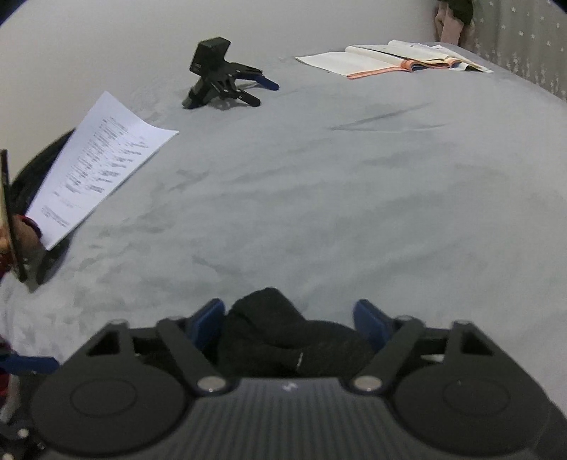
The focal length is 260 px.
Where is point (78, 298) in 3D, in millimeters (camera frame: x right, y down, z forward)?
(-204, 52, 191)

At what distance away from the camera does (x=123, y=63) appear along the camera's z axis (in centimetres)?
85.5

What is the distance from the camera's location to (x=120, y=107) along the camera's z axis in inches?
14.64

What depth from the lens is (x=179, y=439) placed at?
0.04 meters

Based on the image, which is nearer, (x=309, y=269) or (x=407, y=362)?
(x=407, y=362)

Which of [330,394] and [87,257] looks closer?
[330,394]

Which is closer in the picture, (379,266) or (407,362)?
(407,362)

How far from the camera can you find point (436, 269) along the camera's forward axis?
0.534ft

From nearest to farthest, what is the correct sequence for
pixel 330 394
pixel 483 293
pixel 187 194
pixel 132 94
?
pixel 330 394 → pixel 483 293 → pixel 187 194 → pixel 132 94

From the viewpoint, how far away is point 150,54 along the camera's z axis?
2.929 feet

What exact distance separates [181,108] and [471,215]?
58.2 cm

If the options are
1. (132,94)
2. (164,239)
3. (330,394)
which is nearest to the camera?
(330,394)

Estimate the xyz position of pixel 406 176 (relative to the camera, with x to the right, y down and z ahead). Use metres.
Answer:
(0.114, -0.066, 0.232)

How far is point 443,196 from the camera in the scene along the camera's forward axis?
208 mm

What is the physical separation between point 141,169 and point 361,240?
325 millimetres

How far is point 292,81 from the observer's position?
0.50 meters

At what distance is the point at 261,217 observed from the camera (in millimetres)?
221

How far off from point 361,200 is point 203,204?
0.486 ft

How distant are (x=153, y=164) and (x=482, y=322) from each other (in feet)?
1.36

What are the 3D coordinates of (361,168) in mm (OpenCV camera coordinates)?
(72, -76, 248)

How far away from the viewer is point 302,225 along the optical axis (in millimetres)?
208

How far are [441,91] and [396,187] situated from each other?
0.38 m

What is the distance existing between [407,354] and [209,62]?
1.802 ft
